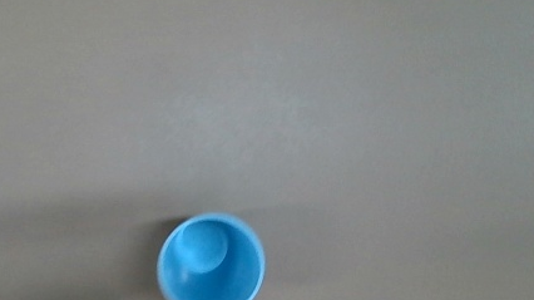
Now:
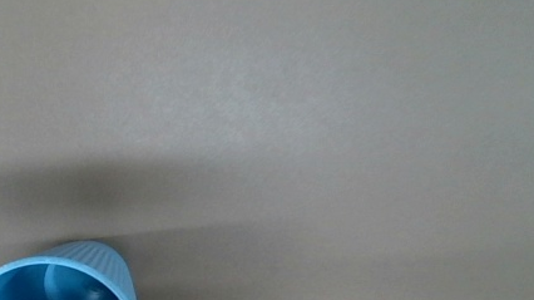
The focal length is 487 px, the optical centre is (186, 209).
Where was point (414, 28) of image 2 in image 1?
[400, 80]
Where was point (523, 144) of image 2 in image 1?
[473, 149]
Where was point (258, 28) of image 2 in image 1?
[304, 83]
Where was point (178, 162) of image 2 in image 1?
[257, 168]
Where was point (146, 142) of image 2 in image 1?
[237, 156]
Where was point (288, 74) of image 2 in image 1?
[324, 111]
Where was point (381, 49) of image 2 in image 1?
[380, 93]
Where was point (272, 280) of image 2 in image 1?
[318, 242]
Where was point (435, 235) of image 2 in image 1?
[421, 209]
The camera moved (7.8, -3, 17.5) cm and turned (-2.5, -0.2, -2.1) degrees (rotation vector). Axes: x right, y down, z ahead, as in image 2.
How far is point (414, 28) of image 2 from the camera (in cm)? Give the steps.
Match in image 1: (400, 80)
Lens distortion: small
Without the rotation = (400, 80) rotated by (2.5, 0.2, 2.1) degrees = (410, 65)
Disparity in y = 65 − 28 = 37 px
Pixels from centre = 65 − 209 = -144 px
Depth = (focal length × move down − pixels from centre × move ahead) ÷ disparity = (487 × (-3) − (-144) × 17.5) ÷ 37 = (-1461 − (-2520)) ÷ 37 = 1059 ÷ 37 = 28.6 cm
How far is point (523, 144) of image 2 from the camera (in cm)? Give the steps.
Match in image 1: (473, 149)
Lens distortion: small
Without the rotation = (473, 149) rotated by (2.5, 0.2, 2.1) degrees = (479, 138)
Disparity in x = 479 − 523 = -44 px
Pixels from centre = 479 − 186 = 293 px
Depth = (focal length × move right − pixels from centre × move ahead) ÷ disparity = (487 × 7.8 − 293 × 17.5) ÷ (-44) = (3798.6 − 5127.5) ÷ (-44) = -1328.9 ÷ (-44) = 30.2 cm
